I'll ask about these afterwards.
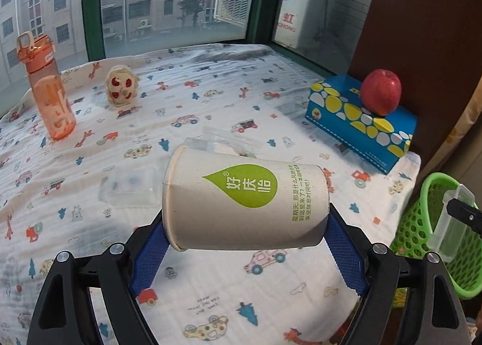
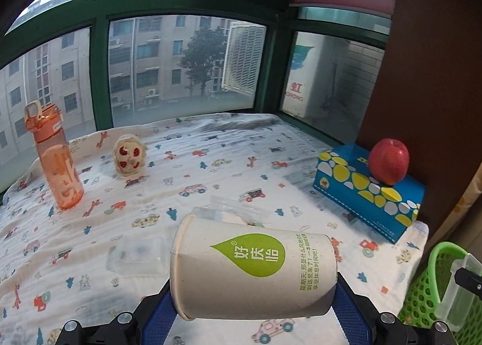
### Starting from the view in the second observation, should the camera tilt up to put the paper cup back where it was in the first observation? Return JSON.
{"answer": "no"}

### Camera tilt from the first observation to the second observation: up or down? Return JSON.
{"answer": "up"}

